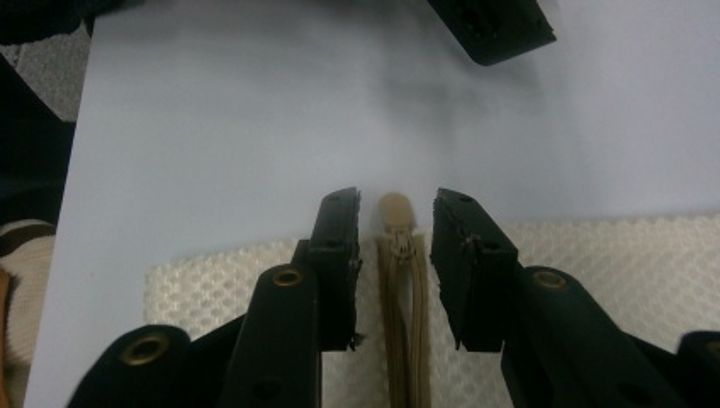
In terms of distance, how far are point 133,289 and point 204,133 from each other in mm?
62

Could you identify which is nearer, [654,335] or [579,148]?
[654,335]

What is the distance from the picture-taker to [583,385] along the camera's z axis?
44 mm

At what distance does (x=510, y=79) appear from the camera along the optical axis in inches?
5.92

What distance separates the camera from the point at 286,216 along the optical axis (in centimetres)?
13.2

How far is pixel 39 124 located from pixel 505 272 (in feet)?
1.16

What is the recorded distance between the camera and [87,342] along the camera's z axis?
0.12 m

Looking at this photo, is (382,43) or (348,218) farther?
(382,43)

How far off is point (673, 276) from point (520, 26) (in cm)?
9.7

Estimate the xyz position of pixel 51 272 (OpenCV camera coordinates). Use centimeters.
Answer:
(-10.6, 2.4, 12.7)

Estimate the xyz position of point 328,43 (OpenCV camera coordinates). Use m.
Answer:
(-0.013, -0.068, 0.157)

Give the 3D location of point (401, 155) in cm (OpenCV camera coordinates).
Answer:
(1.6, -1.8, 14.0)

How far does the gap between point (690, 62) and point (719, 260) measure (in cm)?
8.6

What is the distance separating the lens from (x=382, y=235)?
0.13 m

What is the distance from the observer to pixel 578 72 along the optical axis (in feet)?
0.50

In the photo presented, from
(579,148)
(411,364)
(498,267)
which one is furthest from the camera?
(579,148)

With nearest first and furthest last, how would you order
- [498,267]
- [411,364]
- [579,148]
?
[498,267] < [411,364] < [579,148]

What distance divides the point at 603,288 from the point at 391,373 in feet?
0.25

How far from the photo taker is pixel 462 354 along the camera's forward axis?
0.375 ft

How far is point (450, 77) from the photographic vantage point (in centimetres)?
15.1

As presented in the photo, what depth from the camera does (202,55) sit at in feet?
0.51

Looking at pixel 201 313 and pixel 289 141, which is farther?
pixel 289 141

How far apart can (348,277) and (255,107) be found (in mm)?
98
